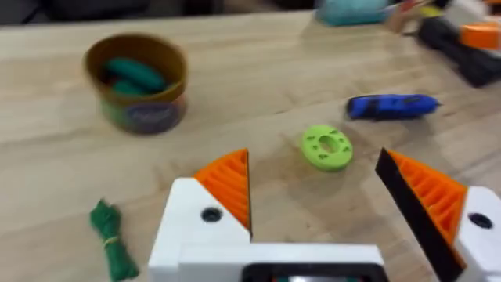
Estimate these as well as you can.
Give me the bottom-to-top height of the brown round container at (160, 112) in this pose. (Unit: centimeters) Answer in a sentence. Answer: It stands 9.9 centimeters high.
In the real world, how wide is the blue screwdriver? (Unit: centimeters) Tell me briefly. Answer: Close to 5.2 centimeters.
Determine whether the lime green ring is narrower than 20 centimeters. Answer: Yes
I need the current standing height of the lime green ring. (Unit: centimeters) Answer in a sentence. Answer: It stands 2.2 centimeters high.
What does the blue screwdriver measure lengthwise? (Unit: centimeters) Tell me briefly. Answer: Somewhere around 20.3 centimeters.
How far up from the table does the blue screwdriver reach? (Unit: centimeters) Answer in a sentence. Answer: It stands 4.9 centimeters high.
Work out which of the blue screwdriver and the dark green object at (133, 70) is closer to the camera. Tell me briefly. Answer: The dark green object, it seems.
